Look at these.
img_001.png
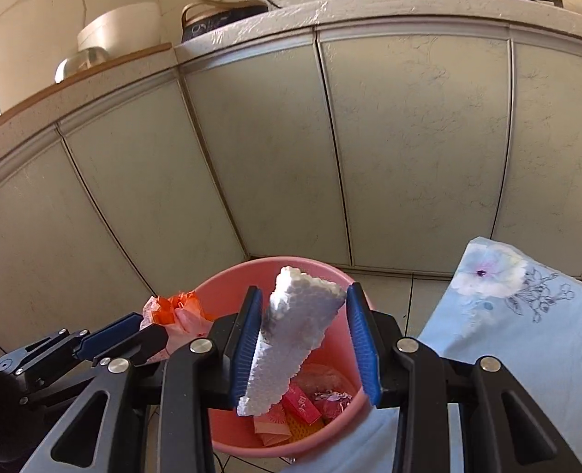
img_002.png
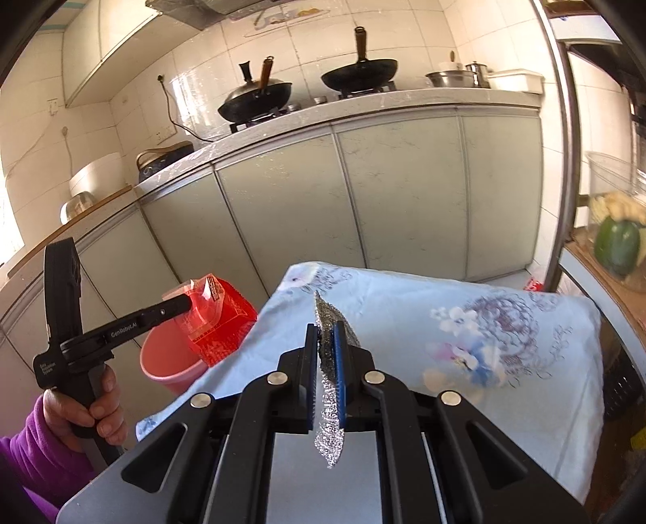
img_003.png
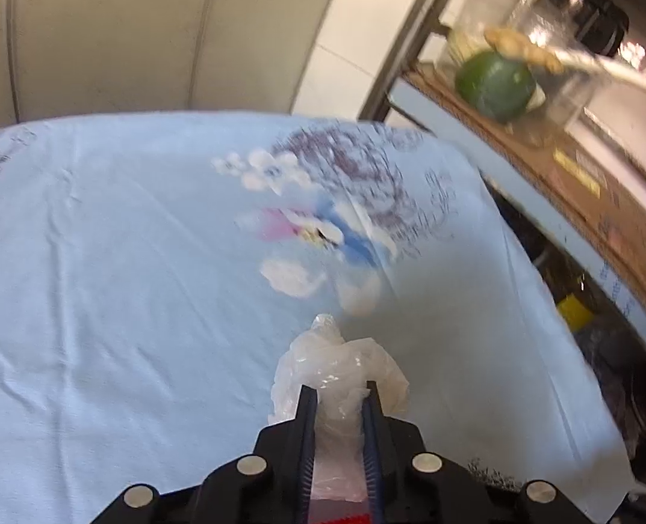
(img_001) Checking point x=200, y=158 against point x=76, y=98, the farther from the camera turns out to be point x=200, y=158.
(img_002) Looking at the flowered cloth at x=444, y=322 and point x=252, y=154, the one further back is point x=252, y=154.
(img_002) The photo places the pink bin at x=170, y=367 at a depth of 42.4 centimetres.
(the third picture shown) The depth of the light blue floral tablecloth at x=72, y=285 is 16.4 centimetres.
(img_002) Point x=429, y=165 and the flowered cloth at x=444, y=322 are 56.5 centimetres apart.
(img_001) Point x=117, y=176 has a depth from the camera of 52.0 centimetres.
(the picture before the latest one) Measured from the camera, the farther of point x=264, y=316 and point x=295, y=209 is point x=295, y=209.
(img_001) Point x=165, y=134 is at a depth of 62.5 centimetres.
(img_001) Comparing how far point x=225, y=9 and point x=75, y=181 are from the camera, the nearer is point x=75, y=181.
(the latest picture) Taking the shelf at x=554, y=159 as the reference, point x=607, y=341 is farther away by 21.2 centimetres.
